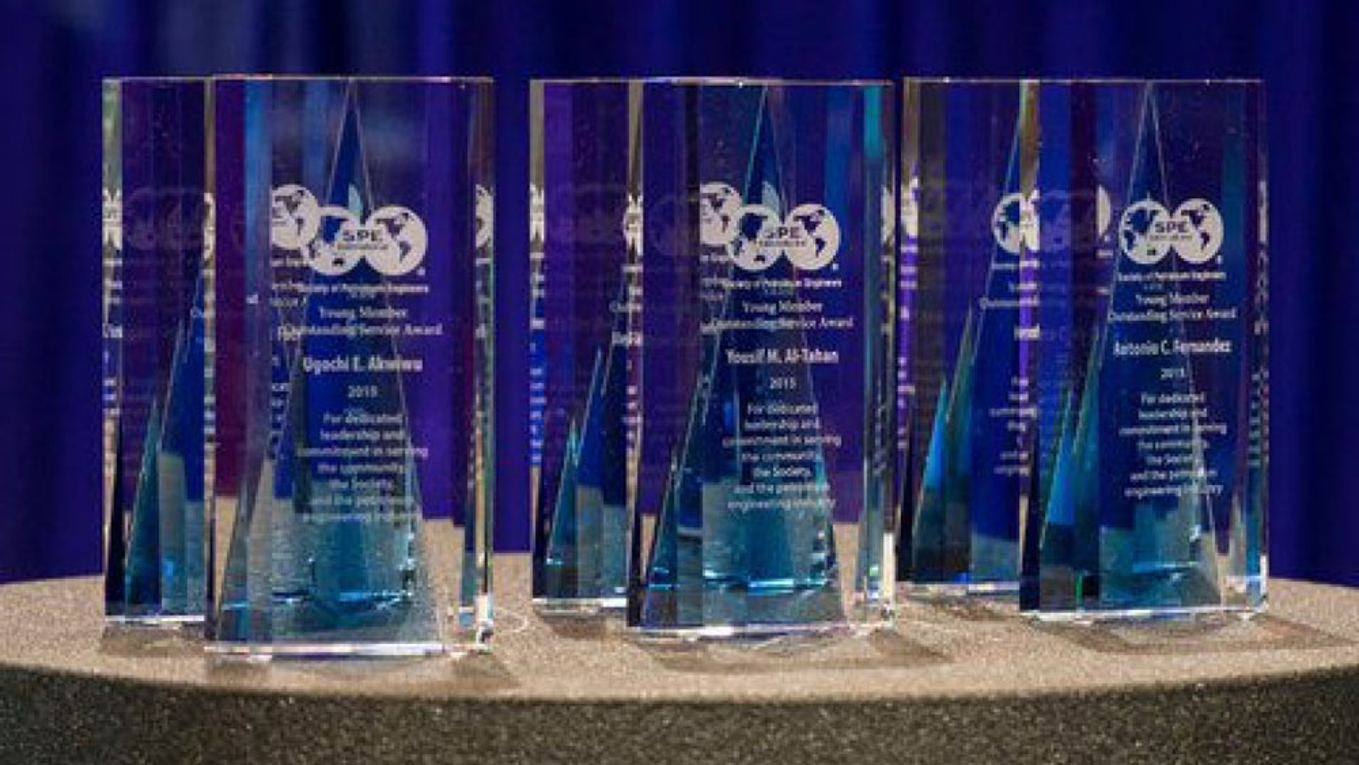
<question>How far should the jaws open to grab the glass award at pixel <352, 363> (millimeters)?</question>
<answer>My estimate is 96 millimeters.</answer>
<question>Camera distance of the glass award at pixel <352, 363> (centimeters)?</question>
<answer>Around 143.6 centimeters.</answer>
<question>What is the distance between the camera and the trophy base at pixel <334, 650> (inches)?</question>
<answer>About 56.7 inches.</answer>
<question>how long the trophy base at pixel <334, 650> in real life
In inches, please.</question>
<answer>I'd say 3.7 inches.</answer>
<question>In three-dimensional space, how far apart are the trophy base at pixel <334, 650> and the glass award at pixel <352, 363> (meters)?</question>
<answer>The distance is about 0.100 meters.</answer>
